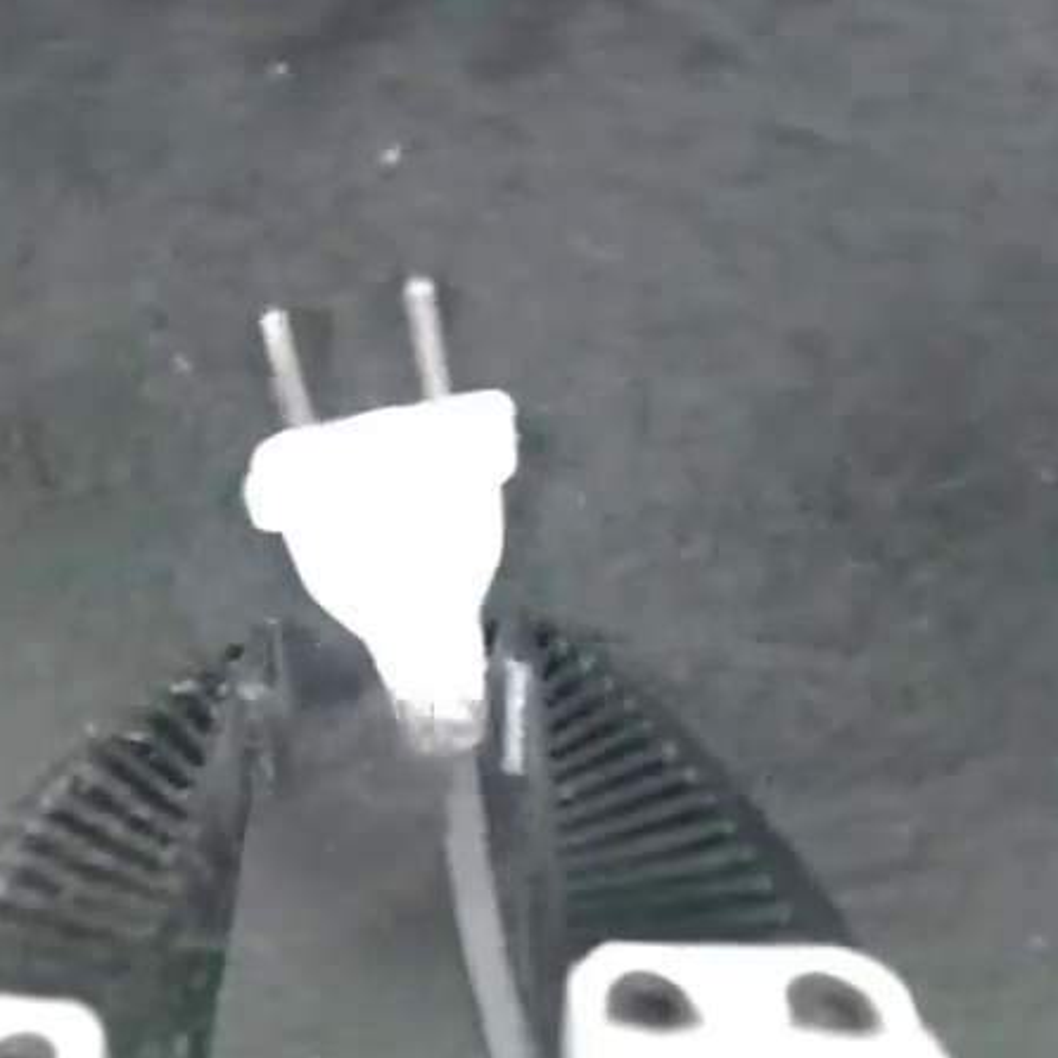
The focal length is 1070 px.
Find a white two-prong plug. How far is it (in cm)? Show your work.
Position in the image: (383, 499)
Endpoints: (246, 497), (501, 523)
Span in pixels = √((501 − 246)² + (523 − 497)²) = 256 px
Real span ≈ 2.6 cm
Depth = focal length × real span ÷ span in pixels = 1070 × 2.6 ÷ 256 = 10.9 cm
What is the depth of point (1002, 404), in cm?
10.0
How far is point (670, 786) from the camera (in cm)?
9.7
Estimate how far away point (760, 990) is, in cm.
7.4
